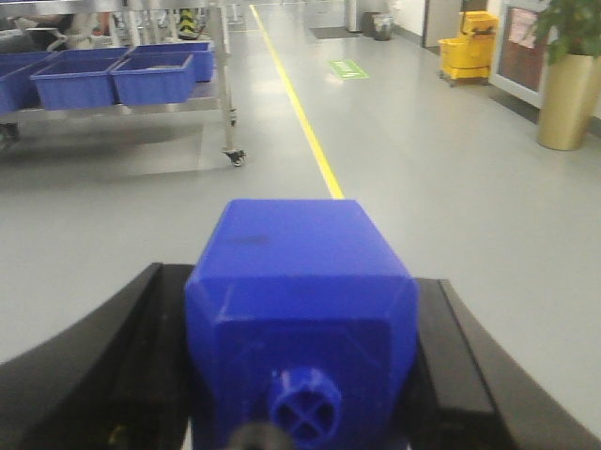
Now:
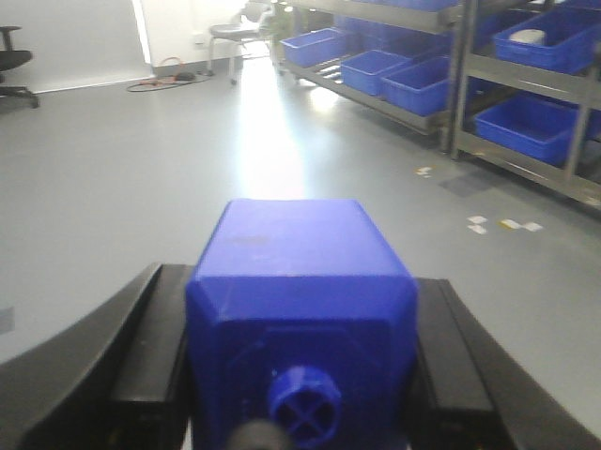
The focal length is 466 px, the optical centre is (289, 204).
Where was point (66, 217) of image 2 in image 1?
out of view
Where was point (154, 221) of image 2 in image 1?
[40, 227]
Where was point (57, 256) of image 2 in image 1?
out of view
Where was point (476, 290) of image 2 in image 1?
hidden
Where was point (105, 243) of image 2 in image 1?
out of view
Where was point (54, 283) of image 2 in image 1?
out of view
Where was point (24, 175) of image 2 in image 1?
out of view
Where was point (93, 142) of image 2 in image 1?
out of view
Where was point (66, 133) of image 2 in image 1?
out of view
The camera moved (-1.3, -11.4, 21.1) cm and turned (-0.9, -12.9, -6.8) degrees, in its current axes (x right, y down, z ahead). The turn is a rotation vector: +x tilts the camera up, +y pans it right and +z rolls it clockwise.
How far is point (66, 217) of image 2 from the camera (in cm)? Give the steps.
Same point in image 1: out of view, so can't triangulate
Depth ≈ 214.0 cm
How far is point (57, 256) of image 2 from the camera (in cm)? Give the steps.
Same point in image 1: out of view, so can't triangulate
Depth ≈ 191.6 cm
